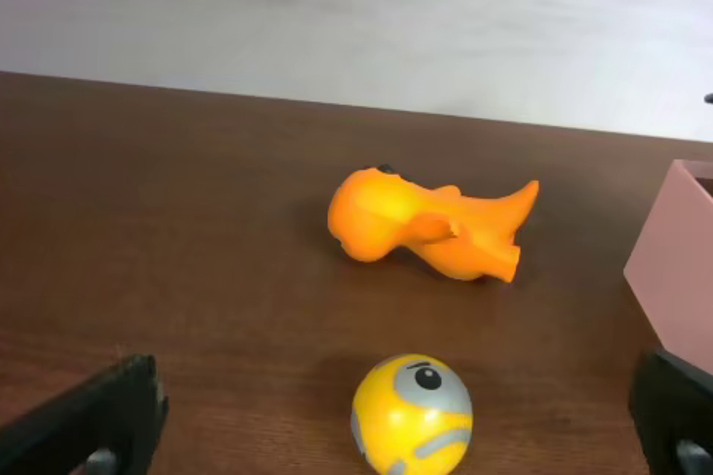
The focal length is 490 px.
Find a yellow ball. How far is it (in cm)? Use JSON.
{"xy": [411, 401], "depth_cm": 22.0}
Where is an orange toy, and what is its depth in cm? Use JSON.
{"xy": [455, 229], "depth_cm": 32.0}
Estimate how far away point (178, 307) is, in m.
0.317
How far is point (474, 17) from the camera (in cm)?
55.9
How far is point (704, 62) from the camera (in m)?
0.575
